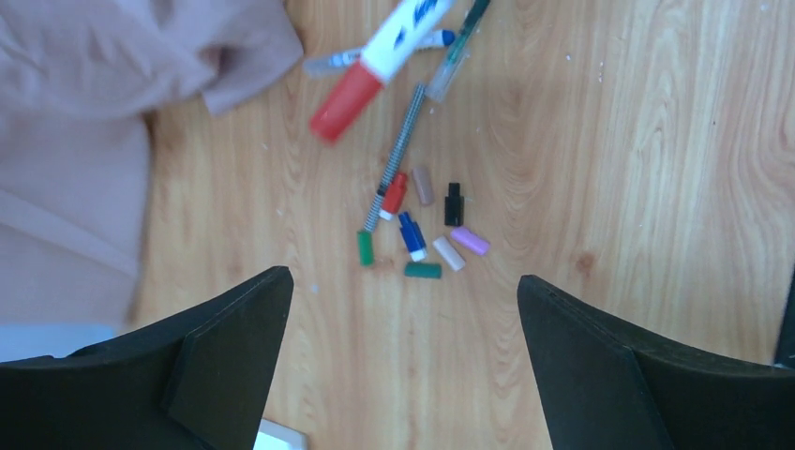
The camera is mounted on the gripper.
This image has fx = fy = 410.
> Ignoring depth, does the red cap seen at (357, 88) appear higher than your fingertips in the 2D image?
Yes.
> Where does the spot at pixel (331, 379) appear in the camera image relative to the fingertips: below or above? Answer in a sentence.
The spot at pixel (331, 379) appears below the fingertips in the camera image.
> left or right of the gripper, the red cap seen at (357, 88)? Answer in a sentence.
With respect to the fingers, the red cap seen at (357, 88) is located on the left.
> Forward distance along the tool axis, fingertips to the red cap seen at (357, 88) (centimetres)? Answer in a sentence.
In the pointing direction, the distance still to close between the jaws and the red cap seen at (357, 88) is 4.7 cm.
